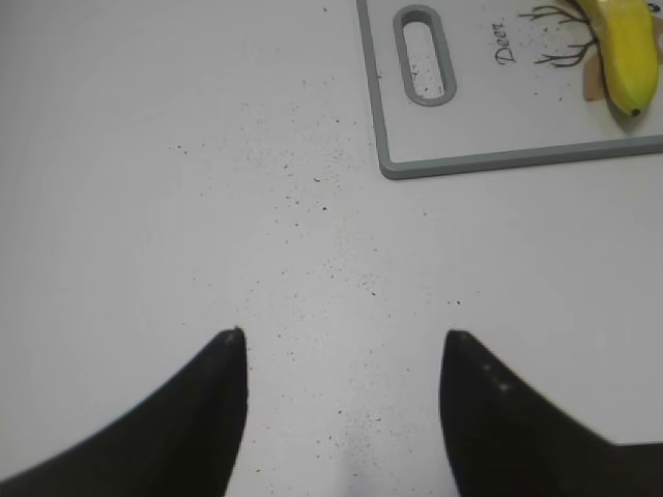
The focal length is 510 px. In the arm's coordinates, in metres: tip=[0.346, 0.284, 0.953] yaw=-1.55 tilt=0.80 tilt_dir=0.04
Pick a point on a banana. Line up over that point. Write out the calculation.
Banana: at (620, 23)
Going straight down, the gripper lands at: (343, 433)
Offset right in the picture ~ 0.201 m
Offset up in the picture ~ 0.280 m
Picture right, in the arm's axes = (cos(yaw), sin(yaw)) = (cos(-1.55), sin(-1.55)) = (0.021, -1.000)
Picture up, in the arm's axes = (-sin(yaw), cos(yaw)) = (1.000, 0.021)
Move = offset right * picture right + offset up * picture up = 0.201 * (0.021, -1.000) + 0.280 * (1.000, 0.021) = (0.284, -0.195) m
Target = tip + move = (0.346, 0.284) + (0.284, -0.195) = (0.630, 0.089) m
Length of the move = sqrt(0.284**2 + (-0.195)**2) = 0.345 m
Already lined up (within 0.02 m)? 0.345 >= 0.02, so no
